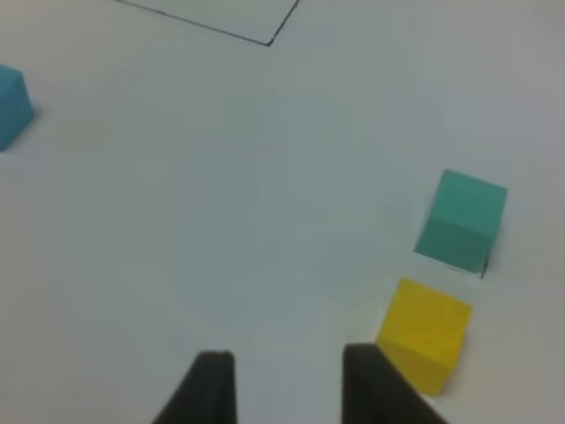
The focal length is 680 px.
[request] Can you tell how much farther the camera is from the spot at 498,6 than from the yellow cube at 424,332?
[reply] 24.8 cm
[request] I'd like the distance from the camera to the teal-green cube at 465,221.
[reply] 41.0 cm
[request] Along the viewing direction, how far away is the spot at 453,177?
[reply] 42.9 cm
